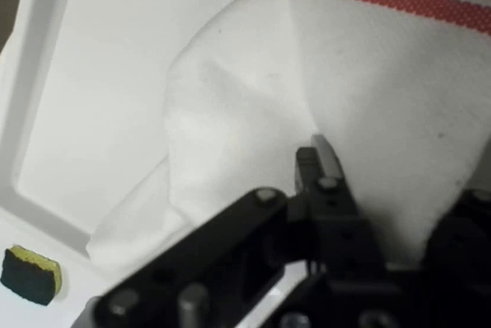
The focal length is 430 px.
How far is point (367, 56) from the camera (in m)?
0.15
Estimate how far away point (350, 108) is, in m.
0.14
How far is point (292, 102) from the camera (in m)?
0.16
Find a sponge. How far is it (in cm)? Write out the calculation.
Position in the image: (31, 275)
Opposite edges: (2, 263), (60, 289)
Size in pixels = sqrt((60 - 2)^2 + (289 - 263)^2) = 64 px
Real size ≈ 7.3 cm
Distance from the camera = focal length * real size / size in pixels = 430 * 7.3 / 64 = 49.0 cm
